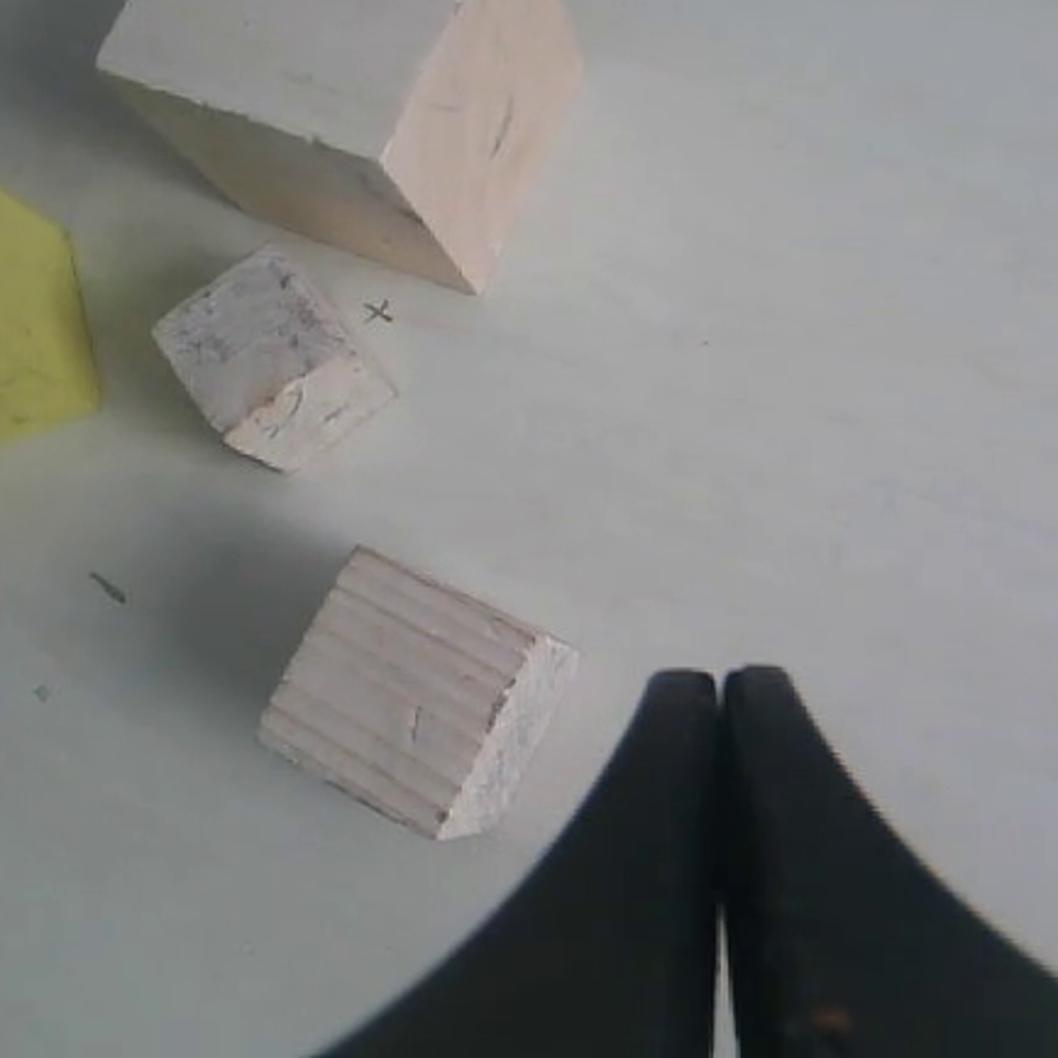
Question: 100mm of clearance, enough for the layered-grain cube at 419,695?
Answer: yep

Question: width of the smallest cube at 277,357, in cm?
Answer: 4.2cm

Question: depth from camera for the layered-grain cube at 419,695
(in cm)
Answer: 27.2cm

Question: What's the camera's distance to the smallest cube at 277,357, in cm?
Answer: 30.7cm

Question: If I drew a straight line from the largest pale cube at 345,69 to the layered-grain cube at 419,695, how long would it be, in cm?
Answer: 14.4cm

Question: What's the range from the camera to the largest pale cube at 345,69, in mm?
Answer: 280mm

